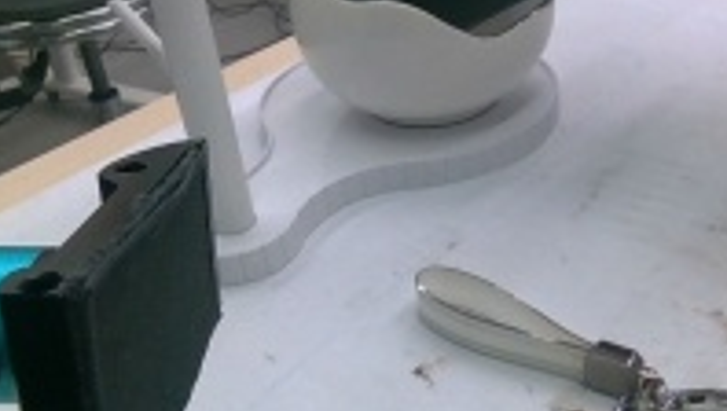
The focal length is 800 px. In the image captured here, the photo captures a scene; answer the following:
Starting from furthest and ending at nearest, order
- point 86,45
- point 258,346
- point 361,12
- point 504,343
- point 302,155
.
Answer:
point 86,45 > point 302,155 > point 361,12 > point 258,346 > point 504,343

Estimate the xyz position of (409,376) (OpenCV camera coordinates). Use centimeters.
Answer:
(1.7, 6.1, 28.6)

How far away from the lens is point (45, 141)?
1933 millimetres

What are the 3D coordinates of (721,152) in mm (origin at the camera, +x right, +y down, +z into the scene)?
(178, -26, 385)

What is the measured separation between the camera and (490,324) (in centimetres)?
28.3

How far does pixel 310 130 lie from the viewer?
42.5cm

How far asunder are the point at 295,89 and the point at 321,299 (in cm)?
17.8

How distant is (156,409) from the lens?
0.280 ft

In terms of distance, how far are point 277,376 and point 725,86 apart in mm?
307

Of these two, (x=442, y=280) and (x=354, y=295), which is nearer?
(x=442, y=280)

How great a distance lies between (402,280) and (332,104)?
0.489 ft

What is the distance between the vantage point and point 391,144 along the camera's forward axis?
1.306 feet

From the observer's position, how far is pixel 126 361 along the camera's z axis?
0.256 feet

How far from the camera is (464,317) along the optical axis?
28.8 centimetres

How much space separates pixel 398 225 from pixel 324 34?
9.6 centimetres

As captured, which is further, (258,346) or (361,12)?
(361,12)

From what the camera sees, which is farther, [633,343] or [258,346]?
[258,346]

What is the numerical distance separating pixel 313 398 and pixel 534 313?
8.3cm

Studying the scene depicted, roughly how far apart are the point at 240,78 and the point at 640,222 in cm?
29.8

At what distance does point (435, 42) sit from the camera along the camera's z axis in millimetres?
355

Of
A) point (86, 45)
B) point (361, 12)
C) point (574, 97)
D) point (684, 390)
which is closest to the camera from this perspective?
point (684, 390)

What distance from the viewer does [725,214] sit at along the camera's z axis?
34.1 cm

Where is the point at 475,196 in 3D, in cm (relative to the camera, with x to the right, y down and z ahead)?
(5.4, -0.5, 37.6)
